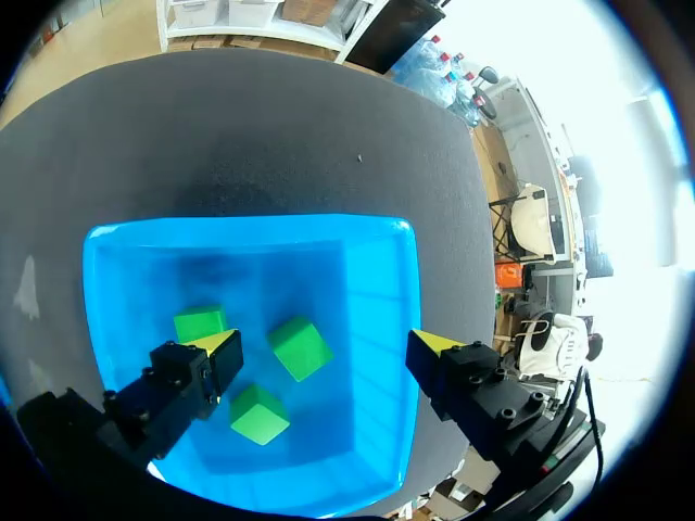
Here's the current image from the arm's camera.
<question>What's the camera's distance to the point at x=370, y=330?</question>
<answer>14.7 cm.</answer>
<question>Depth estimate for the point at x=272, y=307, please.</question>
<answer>15.3 cm.</answer>
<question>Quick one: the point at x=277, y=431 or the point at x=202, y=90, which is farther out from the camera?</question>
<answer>The point at x=202, y=90.</answer>
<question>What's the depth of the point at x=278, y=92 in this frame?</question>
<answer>17.1 cm.</answer>
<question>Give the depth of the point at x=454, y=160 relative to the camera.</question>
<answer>25.4 cm.</answer>
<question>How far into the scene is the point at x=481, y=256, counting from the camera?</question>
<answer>25.8 cm.</answer>
